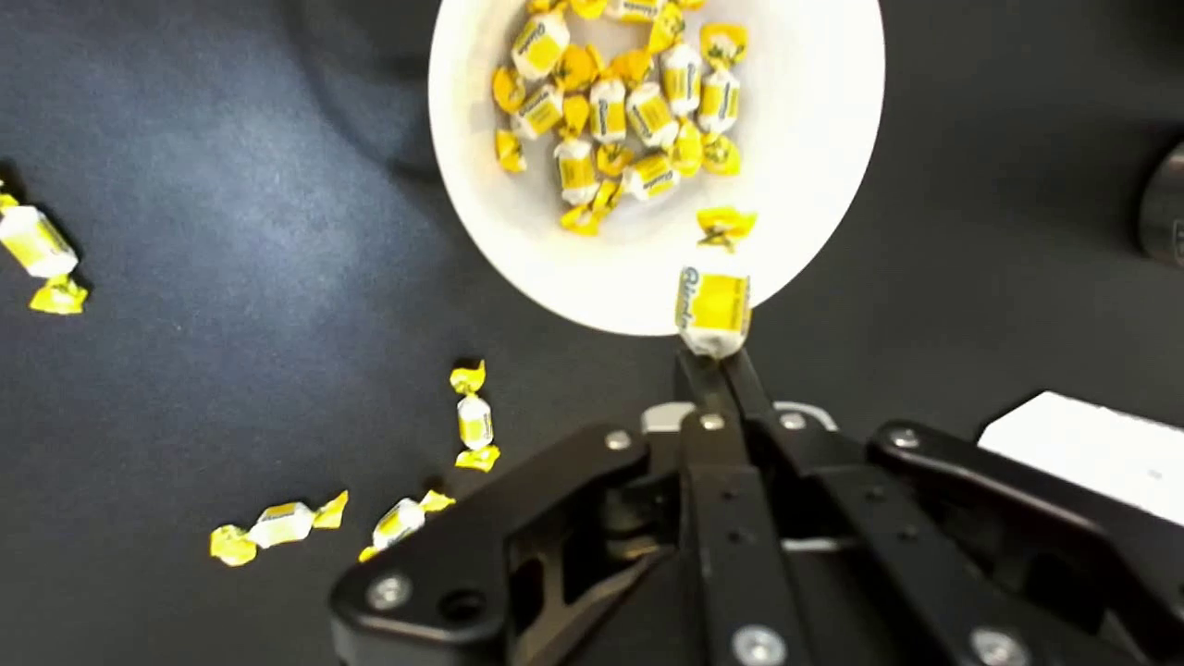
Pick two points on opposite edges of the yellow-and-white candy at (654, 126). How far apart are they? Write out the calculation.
Actual size ≈ 2.7 cm
Endpoints: (637, 88), (665, 148)
Size in pixels = √((665 − 637)² + (148 − 88)²) = 66 px
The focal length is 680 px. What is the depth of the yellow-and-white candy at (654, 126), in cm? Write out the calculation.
Depth = focal length × actual size / size in pixels = 680 × 2.7 / 66 = 27.8 cm
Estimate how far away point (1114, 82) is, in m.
0.372
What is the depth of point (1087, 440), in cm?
40.1
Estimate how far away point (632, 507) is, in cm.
12.2
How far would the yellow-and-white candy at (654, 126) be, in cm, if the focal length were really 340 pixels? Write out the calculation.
Depth = focal length × actual size / size in pixels = 340 × 2.7 / 66 = 13.9 cm
